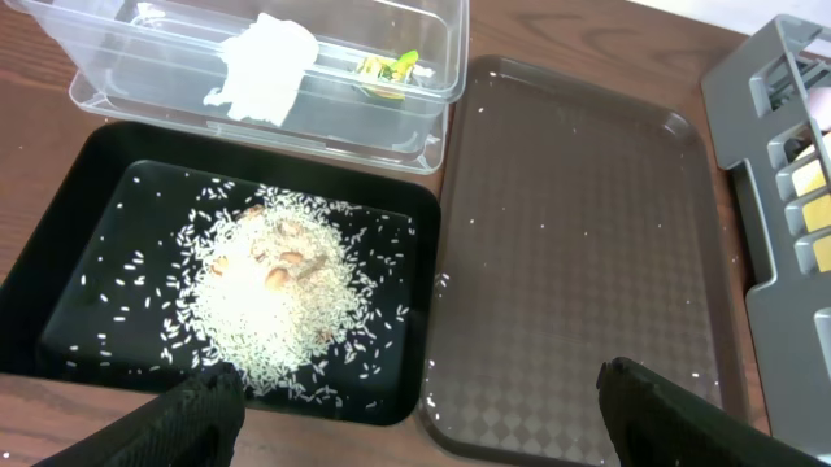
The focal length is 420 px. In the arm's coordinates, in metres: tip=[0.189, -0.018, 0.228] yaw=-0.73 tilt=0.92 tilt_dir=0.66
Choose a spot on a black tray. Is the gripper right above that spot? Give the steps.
Black tray: pixel (113, 215)
Spot straight below the gripper: (340, 415)
Offset right in the image ≈ -0.186 m
Offset up in the image ≈ 0.138 m
Image right, in the arm's axes = (cos(yaw), sin(yaw)) = (cos(-0.73), sin(-0.73)) = (0.745, -0.667)
Image up, in the arm's axes = (-sin(yaw), cos(yaw)) = (0.667, 0.745)
Move = offset right × image right + offset up × image up = -0.186 × (0.745, -0.667) + 0.138 × (0.667, 0.745) = (-0.047, 0.227) m
Goal = tip + move = (0.189, -0.018) + (-0.047, 0.227) = (0.142, 0.209) m
Length of the move = √((-0.047)² + 0.227²) = 0.232 m
Lined up (within 0.02 m)? 0.232 ≥ 0.02, so no
